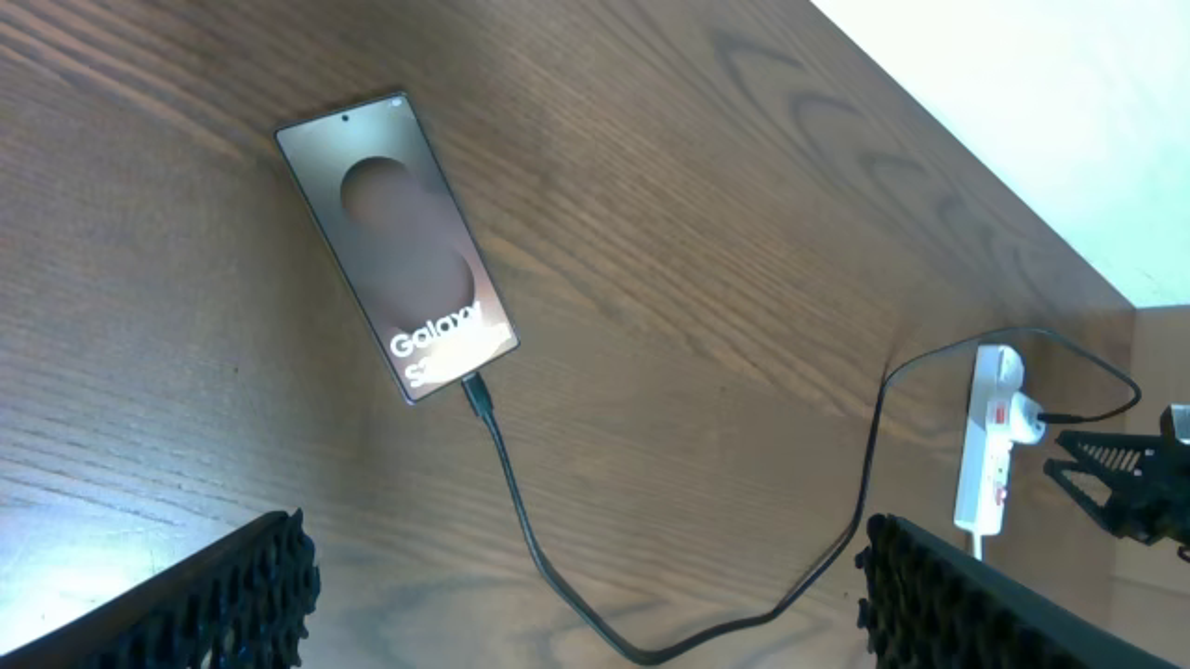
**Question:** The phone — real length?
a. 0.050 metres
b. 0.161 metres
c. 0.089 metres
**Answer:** b

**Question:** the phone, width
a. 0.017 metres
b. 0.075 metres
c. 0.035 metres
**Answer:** b

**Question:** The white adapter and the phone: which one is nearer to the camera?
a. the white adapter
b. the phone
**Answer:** b

